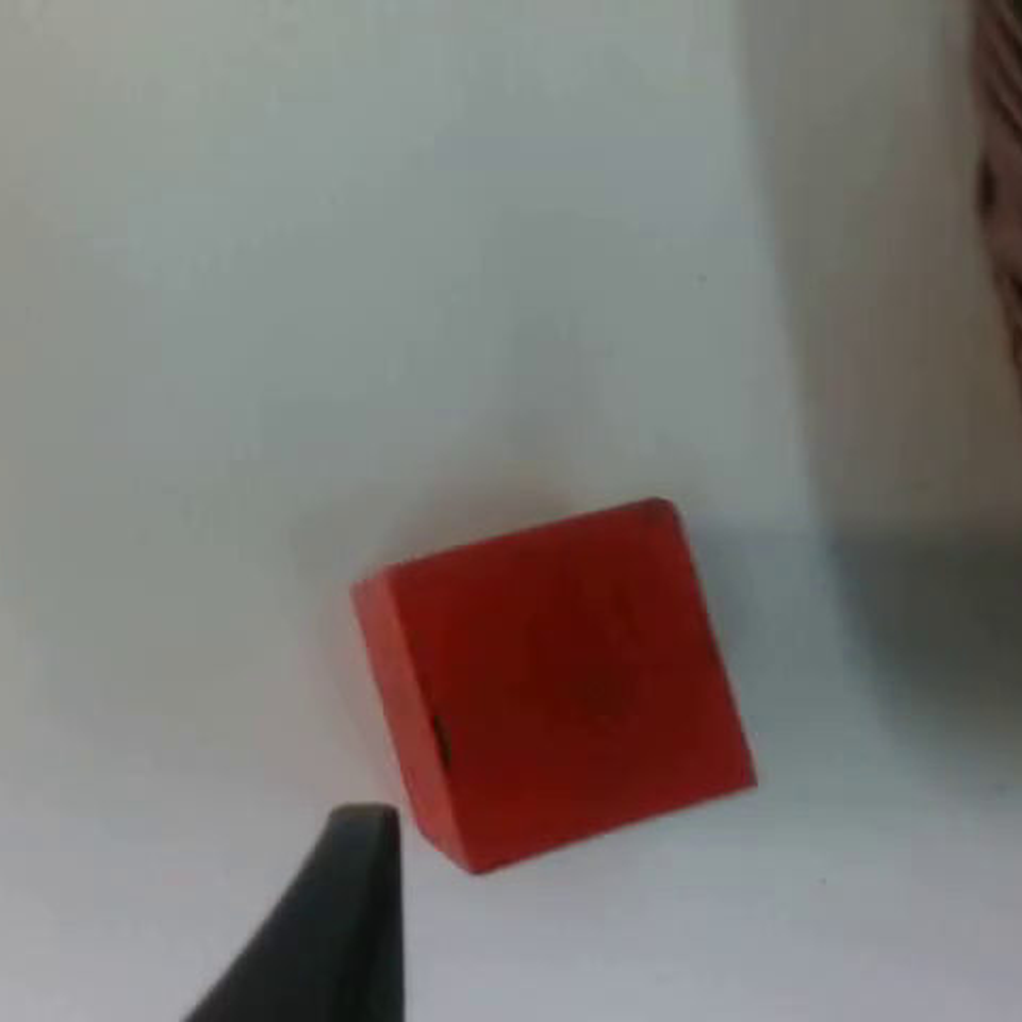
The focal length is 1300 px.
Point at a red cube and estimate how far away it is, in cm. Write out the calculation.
Position in the image: (552, 682)
Opposite edges: (510, 533), (595, 832)
Apparent size = sqrt((595 - 510)^2 + (832 - 533)^2) = 311 px
Real size ≈ 4.8 cm
Distance from the camera = focal length * real size / apparent size = 1300 * 4.8 / 311 = 20.1 cm
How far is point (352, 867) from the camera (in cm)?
10.0
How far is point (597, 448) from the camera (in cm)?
26.0
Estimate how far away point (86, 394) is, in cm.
24.3
